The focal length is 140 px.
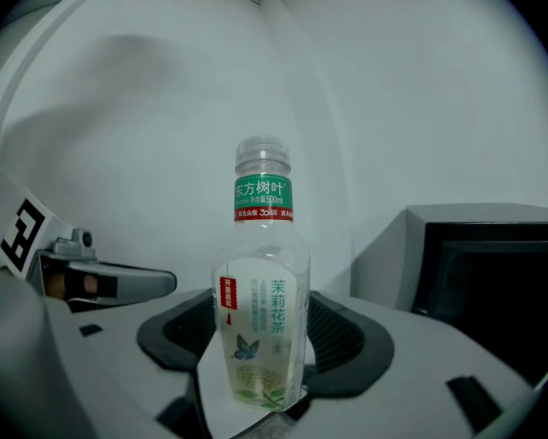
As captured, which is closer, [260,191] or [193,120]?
[260,191]

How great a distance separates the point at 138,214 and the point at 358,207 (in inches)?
23.87

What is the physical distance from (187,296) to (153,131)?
324 millimetres

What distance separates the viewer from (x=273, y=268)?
6.5 centimetres

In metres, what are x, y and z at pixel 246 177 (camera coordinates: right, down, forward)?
(-0.016, -0.025, 0.081)

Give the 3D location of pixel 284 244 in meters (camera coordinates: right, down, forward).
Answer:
(0.006, 0.013, 0.074)

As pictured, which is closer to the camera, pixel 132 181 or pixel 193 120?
pixel 132 181

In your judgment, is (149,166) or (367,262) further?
(367,262)

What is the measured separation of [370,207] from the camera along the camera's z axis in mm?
448

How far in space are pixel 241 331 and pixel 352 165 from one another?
1.801 ft

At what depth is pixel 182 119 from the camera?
0.809ft

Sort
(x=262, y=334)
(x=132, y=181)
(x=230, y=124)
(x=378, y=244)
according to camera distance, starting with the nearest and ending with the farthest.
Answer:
(x=262, y=334)
(x=132, y=181)
(x=230, y=124)
(x=378, y=244)

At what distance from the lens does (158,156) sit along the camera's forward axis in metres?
0.220

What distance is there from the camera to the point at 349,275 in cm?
46.9

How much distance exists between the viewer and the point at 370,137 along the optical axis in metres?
0.400

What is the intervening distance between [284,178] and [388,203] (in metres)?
0.488

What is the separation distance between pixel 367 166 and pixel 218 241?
0.508 m

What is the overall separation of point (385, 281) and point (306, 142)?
595 millimetres

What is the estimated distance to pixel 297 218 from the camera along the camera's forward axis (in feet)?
1.665

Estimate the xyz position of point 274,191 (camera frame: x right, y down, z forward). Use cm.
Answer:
(0.1, -1.5, 8.0)

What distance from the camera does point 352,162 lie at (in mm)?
458

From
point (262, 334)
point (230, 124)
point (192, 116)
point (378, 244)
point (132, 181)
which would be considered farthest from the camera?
point (378, 244)

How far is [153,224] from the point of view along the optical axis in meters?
0.217
